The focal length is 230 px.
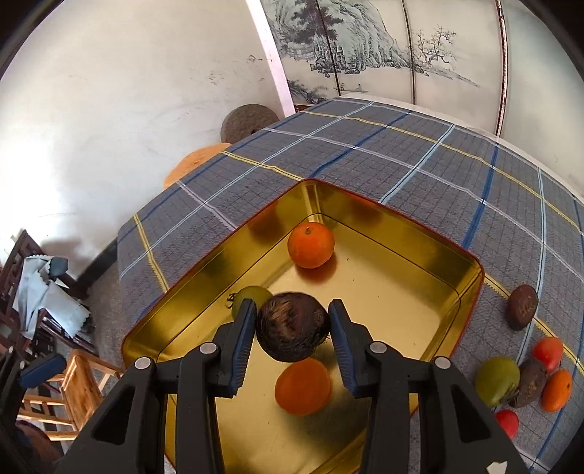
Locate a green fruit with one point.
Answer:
(252, 294)

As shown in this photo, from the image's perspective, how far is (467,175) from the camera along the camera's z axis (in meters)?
0.224

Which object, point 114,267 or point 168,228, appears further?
point 114,267

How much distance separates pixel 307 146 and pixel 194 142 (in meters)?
1.321

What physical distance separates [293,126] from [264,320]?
42.7 cm

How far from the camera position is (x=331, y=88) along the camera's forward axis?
1.112 meters

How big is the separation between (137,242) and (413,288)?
1.240ft

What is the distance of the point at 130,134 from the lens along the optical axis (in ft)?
3.326

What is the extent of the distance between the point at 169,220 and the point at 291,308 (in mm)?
294

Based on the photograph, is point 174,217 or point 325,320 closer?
point 325,320

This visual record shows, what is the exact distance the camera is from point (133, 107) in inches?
36.35

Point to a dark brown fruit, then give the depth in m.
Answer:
(292, 326), 0.095 m

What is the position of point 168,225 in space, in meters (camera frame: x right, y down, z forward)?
(-0.185, -0.035, 0.305)

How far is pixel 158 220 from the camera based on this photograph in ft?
1.057

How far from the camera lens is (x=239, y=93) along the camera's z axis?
1.287m

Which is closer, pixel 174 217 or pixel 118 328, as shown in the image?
pixel 174 217

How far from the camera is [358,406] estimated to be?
0.120 metres

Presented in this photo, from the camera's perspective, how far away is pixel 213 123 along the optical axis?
1320 mm

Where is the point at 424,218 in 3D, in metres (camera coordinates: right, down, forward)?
(0.139, -0.031, 0.202)
